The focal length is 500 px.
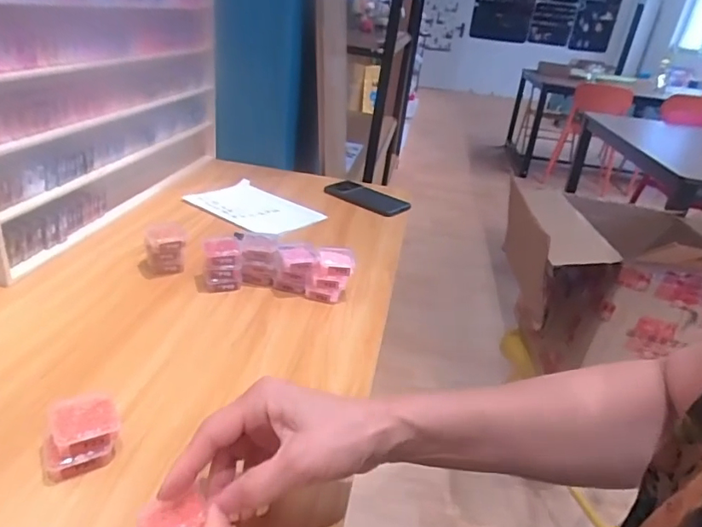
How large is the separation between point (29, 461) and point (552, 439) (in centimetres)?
38.2

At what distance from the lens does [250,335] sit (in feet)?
1.791

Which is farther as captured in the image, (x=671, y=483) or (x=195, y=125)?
(x=195, y=125)

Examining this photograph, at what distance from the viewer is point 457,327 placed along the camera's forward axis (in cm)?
199.6

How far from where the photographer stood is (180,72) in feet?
3.044

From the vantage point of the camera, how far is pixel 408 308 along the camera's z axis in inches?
82.39

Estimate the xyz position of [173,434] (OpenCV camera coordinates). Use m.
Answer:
(-0.149, 0.143, 0.416)

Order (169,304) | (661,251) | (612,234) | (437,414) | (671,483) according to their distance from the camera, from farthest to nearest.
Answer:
(612,234) > (661,251) > (169,304) > (437,414) > (671,483)

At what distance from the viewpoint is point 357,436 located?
0.314 meters

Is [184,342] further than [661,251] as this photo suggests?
No

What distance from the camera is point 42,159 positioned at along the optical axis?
0.612 meters

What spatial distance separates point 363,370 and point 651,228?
88.8cm

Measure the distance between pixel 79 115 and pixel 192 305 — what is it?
0.316 meters

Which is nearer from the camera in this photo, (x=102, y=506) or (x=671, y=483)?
(x=671, y=483)

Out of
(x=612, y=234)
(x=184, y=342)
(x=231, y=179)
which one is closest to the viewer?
(x=184, y=342)

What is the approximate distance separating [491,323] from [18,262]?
175.9cm

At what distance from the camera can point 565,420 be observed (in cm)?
33.6

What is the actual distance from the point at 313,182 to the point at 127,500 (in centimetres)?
74.3

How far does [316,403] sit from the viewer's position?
0.326 metres

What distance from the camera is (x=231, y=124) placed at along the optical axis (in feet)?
3.939

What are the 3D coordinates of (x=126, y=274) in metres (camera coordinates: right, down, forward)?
(-0.289, 0.014, 0.635)

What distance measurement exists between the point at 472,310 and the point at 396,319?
14.34 inches

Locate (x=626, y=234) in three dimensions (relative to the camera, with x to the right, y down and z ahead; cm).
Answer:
(59.7, -6.4, 110.2)
